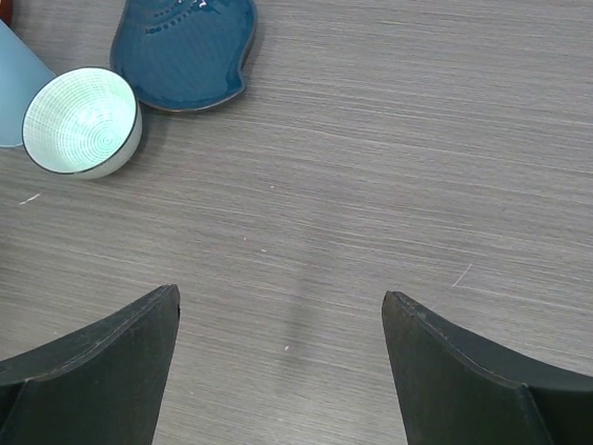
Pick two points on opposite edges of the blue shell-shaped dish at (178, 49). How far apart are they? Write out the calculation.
Physical size ≈ 14.5 cm
Edge pixels: (110, 55), (246, 55)
Apparent size = 246 - 110 = 136 px
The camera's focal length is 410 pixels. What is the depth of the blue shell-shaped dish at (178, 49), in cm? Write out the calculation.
Depth = focal length · physical size / apparent size = 410 · 14.5 / 136 = 43.7 cm
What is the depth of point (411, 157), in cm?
39.2
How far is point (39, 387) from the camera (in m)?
0.067
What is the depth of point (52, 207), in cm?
42.1
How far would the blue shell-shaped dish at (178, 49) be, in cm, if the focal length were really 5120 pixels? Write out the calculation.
Depth = focal length · physical size / apparent size = 5120 · 14.5 / 136 = 545.9 cm
